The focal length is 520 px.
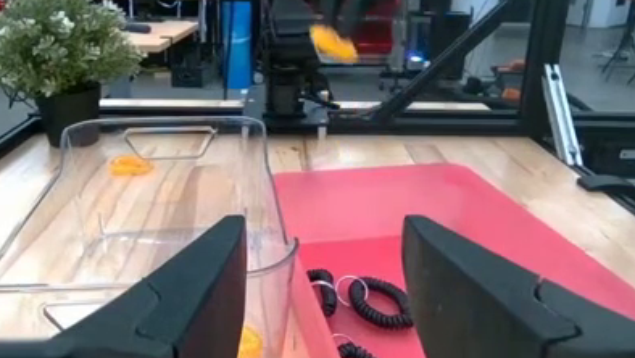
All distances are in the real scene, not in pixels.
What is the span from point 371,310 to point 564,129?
0.446 m

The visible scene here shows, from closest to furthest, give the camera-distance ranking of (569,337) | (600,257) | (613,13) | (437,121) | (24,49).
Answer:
(569,337) → (600,257) → (24,49) → (437,121) → (613,13)

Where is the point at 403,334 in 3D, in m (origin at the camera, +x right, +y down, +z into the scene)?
(0.059, 0.108, 0.373)

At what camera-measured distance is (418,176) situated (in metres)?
0.485

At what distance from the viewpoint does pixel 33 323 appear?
14.24 inches

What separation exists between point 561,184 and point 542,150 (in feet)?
0.379

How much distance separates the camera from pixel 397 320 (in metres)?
0.375

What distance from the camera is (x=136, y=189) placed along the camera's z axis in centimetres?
56.9

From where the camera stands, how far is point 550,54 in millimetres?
715

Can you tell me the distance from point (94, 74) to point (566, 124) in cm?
61.0

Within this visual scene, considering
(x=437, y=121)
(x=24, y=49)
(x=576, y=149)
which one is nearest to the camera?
(x=24, y=49)

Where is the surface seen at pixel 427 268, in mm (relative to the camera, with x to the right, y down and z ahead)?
(19, 16, 95)

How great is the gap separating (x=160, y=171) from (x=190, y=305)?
569 mm

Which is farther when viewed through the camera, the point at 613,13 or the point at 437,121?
the point at 613,13

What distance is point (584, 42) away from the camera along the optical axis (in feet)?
12.673

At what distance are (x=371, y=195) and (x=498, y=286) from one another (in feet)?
1.326

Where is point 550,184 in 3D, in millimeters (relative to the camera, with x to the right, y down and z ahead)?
(274, 6, 637)

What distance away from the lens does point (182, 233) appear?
488 millimetres

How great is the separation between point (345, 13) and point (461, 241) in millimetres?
407

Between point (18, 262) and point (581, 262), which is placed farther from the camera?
point (18, 262)

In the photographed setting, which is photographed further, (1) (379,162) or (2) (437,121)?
(2) (437,121)

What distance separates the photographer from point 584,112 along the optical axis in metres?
0.735

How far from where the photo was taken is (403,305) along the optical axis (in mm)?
395
